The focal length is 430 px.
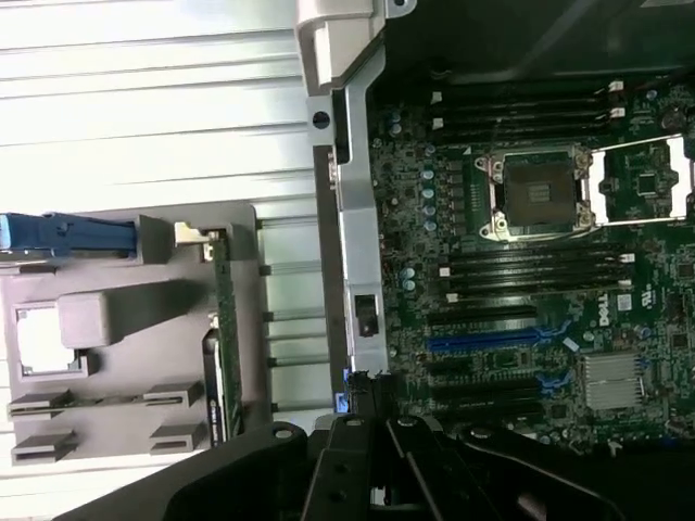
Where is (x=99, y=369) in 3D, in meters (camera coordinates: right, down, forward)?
(-0.210, 0.088, 0.361)

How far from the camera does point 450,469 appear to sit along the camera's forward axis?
85 mm

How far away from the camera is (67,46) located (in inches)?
14.16

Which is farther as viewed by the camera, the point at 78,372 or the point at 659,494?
the point at 78,372

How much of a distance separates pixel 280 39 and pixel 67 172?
0.214m

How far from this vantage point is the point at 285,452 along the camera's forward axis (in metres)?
0.096

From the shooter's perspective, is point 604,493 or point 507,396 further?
point 507,396

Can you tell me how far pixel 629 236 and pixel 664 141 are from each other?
0.256 feet

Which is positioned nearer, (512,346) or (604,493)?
(604,493)

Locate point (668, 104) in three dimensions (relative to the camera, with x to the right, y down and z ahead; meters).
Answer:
(0.264, -0.132, 0.346)

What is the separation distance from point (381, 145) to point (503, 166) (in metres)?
0.100

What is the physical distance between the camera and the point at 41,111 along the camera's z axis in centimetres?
36.1

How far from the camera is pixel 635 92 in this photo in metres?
0.344

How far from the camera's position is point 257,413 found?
0.363 m

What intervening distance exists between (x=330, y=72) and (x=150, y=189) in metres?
0.231

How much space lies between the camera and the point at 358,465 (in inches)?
3.37

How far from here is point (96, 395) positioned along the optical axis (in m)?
0.361

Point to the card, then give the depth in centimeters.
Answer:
[223,326], 29.0 centimeters
